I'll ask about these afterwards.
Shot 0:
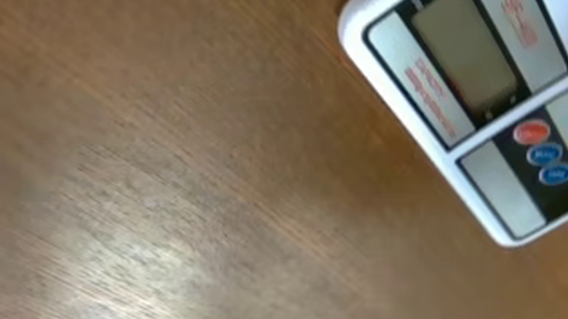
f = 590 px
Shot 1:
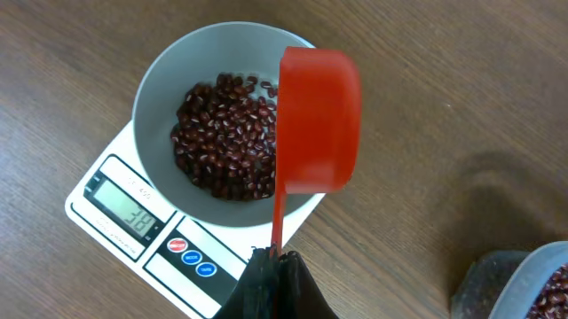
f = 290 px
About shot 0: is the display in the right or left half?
Right.
